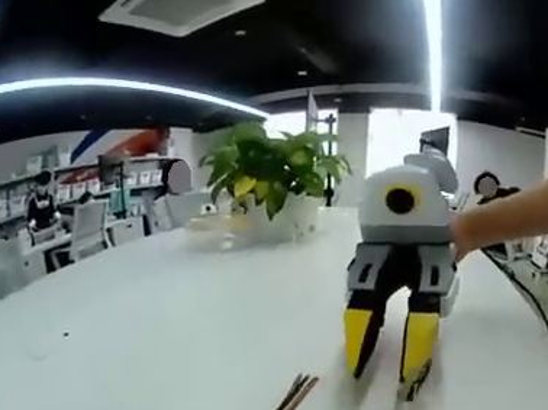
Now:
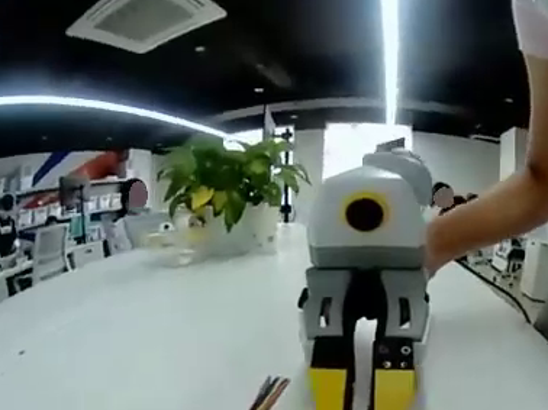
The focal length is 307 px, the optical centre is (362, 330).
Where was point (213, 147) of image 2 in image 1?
[256, 136]
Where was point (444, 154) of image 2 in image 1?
[489, 144]
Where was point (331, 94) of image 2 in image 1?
[375, 80]
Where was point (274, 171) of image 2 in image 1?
[317, 162]
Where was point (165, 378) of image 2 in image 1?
[206, 368]
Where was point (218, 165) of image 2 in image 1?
[260, 155]
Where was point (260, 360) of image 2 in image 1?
[294, 355]
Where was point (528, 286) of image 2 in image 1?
out of view
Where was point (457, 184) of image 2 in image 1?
[501, 175]
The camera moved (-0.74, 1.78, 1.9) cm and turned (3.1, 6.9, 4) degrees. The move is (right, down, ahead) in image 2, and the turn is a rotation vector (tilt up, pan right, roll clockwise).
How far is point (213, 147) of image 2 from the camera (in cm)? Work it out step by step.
Match in image 1: (256, 136)
Lens distortion: too large to triangulate
Depth ≈ 54.4 cm
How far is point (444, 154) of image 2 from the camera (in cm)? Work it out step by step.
Match in image 1: (489, 144)
Lens distortion: too large to triangulate
Depth ≈ 454.5 cm
